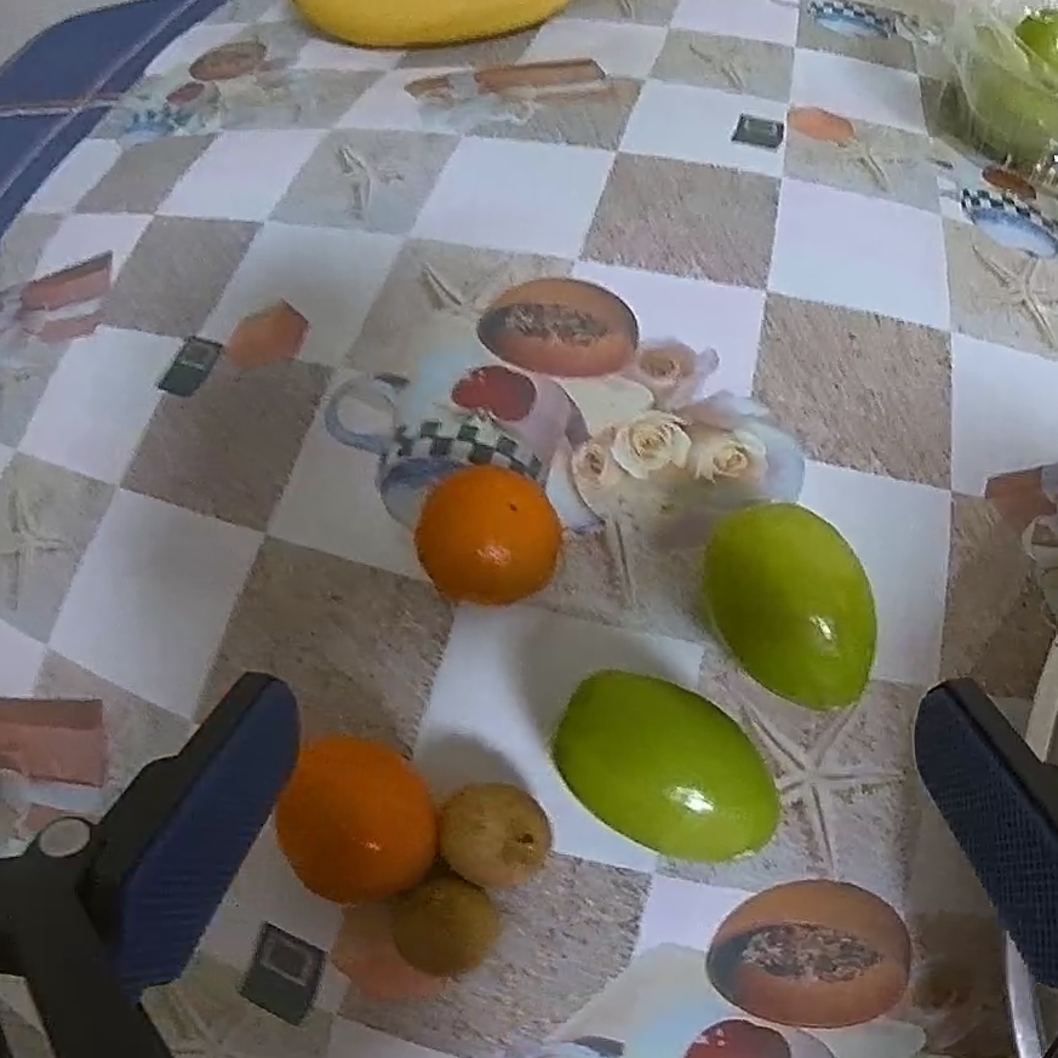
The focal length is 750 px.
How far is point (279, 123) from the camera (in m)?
0.312
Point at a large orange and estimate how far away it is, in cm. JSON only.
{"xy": [355, 818], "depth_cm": 14.2}
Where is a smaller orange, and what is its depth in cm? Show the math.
Pixel: (490, 529)
Edge pixels: (417, 524), (560, 546)
Apparent size = sqrt((560 - 417)^2 + (546 - 524)^2) = 145 px
Actual size: about 3.7 cm
Depth = focal length * actual size / apparent size = 750 * 3.7 / 145 = 19.1 cm
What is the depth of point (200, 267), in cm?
26.6
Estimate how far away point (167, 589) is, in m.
0.202
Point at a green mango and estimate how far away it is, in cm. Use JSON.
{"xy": [645, 753], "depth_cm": 15.0}
